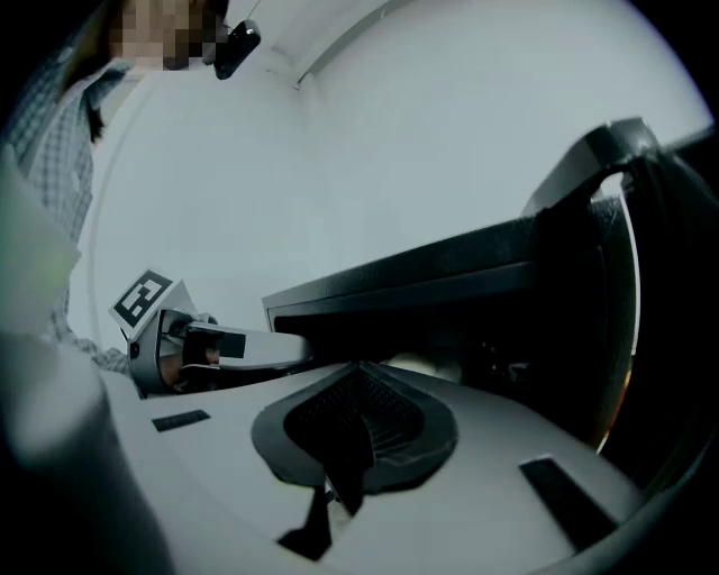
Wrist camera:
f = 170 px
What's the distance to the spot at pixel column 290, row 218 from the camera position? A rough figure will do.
~637 mm

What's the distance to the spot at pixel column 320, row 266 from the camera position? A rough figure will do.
~701 mm

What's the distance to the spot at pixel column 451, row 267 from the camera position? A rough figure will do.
~78 mm

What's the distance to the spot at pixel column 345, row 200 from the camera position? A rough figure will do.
~698 mm

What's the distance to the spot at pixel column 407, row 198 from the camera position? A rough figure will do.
~532 mm

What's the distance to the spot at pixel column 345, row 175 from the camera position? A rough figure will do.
~677 mm

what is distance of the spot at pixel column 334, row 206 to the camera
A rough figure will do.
~740 mm

